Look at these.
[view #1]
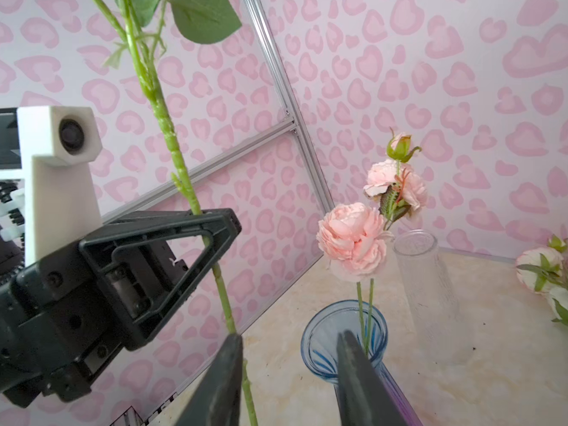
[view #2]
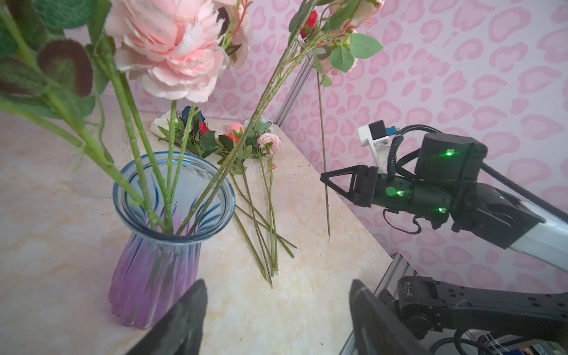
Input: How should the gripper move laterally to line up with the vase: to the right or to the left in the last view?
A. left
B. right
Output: A. left
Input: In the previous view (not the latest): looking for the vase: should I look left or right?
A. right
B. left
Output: A. right
